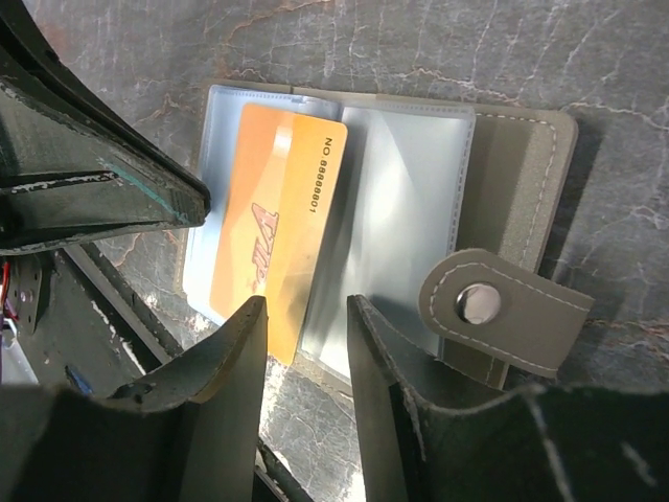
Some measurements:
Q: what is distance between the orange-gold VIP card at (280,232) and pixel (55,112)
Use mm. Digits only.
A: 86
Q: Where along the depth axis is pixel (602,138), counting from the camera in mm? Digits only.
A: 111
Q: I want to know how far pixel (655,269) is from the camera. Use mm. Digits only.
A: 105
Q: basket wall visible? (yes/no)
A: No.
